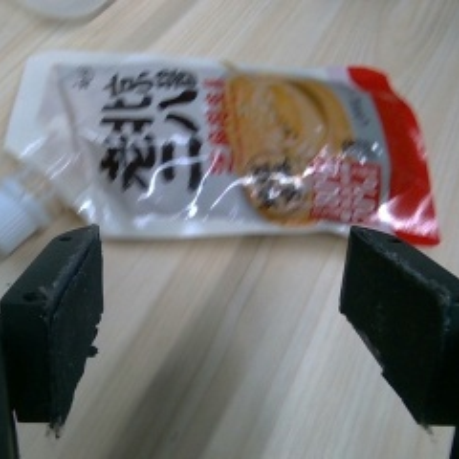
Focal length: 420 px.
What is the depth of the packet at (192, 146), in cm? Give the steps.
Actual span: about 15.8 cm
Edge pixels: (6, 142), (423, 152)
Span in pixels = sqrt((423 - 6)^2 + (152 - 142)^2) = 417 px
Depth = focal length * actual span / span in pixels = 420 * 15.8 / 417 = 15.9 cm
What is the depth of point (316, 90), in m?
0.170
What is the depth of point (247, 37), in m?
0.203
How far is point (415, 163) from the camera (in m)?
0.163
